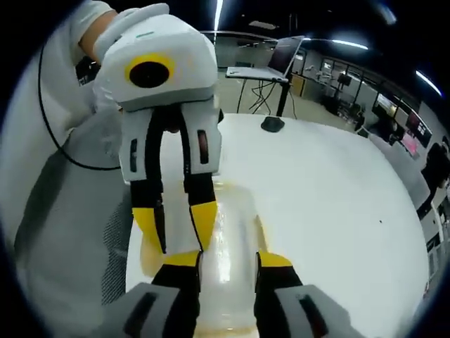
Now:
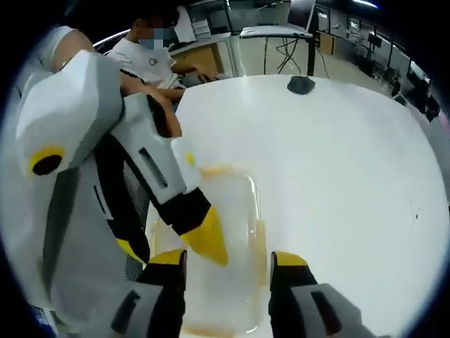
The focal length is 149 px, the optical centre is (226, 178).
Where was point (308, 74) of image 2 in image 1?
[277, 115]
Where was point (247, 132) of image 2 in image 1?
[228, 161]
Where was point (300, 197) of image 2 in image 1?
[277, 213]
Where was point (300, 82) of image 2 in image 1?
[273, 121]
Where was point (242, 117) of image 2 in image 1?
[223, 148]
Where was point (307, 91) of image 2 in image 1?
[278, 129]
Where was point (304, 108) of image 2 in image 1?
[276, 144]
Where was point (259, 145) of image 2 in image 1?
[239, 172]
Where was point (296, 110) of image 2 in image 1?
[269, 146]
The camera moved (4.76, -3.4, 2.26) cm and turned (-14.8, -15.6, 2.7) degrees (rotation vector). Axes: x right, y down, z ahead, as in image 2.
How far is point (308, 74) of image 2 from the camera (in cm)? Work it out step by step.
In image 1: (277, 115)
Lens distortion: too large to triangulate
Estimated depth: about 57.4 cm
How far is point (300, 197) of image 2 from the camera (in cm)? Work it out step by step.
In image 1: (277, 213)
Lens distortion: too large to triangulate
Estimated depth: about 20.4 cm
